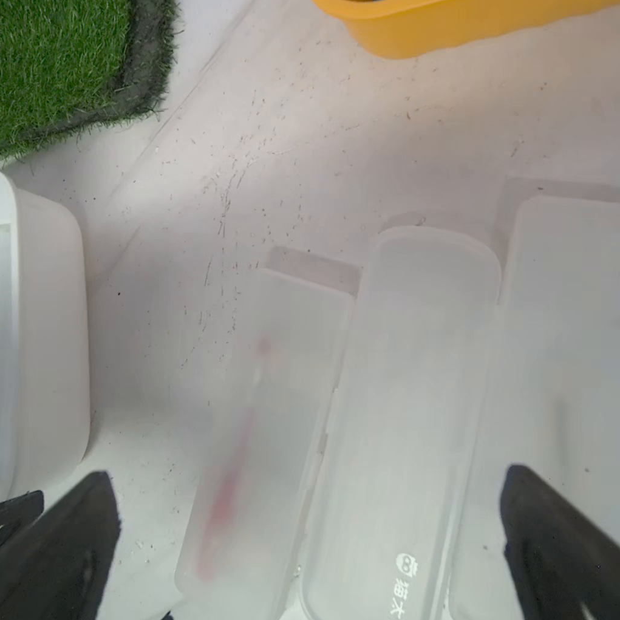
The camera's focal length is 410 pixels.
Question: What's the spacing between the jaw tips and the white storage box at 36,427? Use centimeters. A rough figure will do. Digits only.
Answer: 27

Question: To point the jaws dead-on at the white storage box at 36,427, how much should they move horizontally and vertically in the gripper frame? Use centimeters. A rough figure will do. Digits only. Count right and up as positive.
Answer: -19, -14

